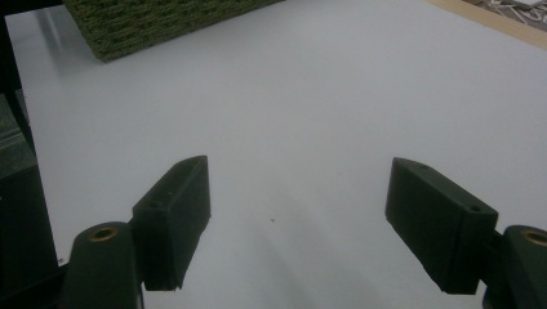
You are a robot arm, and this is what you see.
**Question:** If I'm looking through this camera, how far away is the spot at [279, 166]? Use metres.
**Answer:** 0.223 metres

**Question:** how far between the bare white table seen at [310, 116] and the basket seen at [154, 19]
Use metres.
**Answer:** 0.216 metres

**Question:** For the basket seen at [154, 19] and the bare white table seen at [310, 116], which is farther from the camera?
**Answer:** the basket

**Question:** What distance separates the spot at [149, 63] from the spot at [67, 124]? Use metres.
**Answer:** 0.106 metres

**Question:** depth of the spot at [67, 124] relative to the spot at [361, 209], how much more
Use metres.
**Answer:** 0.060 metres

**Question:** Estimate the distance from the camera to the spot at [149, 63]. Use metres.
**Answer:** 0.313 metres

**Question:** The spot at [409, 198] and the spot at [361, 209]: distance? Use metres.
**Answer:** 0.113 metres

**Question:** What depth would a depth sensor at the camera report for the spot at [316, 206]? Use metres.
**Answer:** 0.200 metres

